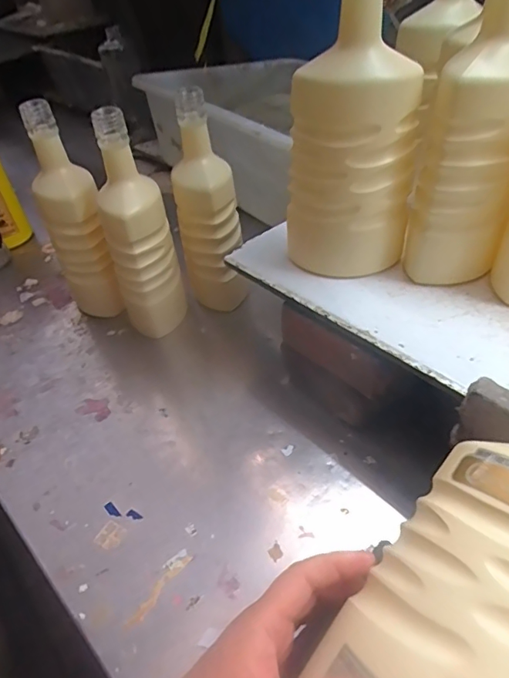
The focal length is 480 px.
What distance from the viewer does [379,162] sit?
387mm

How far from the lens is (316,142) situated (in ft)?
1.266

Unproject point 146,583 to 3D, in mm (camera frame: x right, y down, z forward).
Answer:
(-86, 195, 381)

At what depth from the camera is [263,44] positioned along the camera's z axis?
1.047 meters

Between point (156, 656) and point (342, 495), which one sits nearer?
point (156, 656)

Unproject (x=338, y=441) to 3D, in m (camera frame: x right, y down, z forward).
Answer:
(0.082, 0.100, 0.467)

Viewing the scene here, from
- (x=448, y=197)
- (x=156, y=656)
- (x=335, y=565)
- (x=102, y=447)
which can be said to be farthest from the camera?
(x=102, y=447)

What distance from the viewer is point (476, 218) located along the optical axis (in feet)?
1.310

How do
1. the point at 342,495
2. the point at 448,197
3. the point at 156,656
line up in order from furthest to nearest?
the point at 342,495
the point at 448,197
the point at 156,656

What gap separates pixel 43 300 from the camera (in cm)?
65.4

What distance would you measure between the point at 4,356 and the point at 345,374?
1.353 ft

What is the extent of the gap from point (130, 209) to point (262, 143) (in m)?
0.217

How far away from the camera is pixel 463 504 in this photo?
0.261 m

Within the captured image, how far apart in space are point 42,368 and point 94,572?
26.0cm

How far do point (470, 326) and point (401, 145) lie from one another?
0.517 feet

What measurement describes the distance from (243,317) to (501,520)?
1.366 ft

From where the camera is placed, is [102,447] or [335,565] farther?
[102,447]

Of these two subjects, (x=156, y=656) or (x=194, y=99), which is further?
(x=194, y=99)

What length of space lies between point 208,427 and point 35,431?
18.0 centimetres

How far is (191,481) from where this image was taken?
0.444 metres

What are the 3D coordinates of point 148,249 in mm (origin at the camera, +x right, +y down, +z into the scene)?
(-114, -97, 515)

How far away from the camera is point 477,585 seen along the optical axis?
0.229 m

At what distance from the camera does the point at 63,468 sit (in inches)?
18.30
